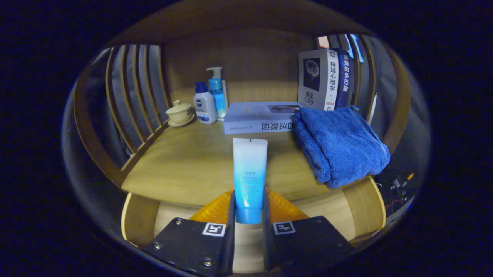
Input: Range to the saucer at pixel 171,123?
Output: Approximately 0.33 m
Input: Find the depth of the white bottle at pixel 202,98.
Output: Approximately 0.30 m
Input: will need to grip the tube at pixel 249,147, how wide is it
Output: Approximately 0.03 m
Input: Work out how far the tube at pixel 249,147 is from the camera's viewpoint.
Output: Approximately 0.13 m
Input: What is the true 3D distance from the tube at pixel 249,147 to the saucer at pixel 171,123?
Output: Approximately 0.32 m
